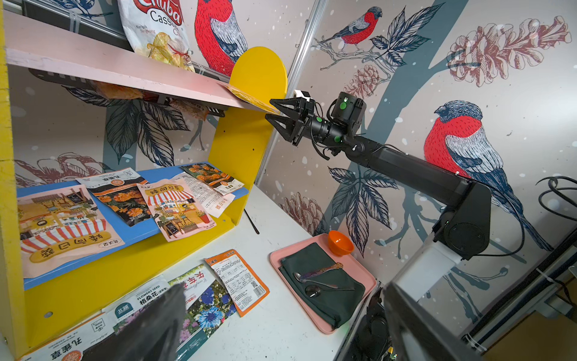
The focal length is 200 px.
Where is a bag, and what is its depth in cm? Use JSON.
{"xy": [153, 24], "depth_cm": 44.9}
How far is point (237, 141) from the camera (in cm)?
67.5
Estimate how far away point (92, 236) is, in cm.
33.2
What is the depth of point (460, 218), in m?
0.348
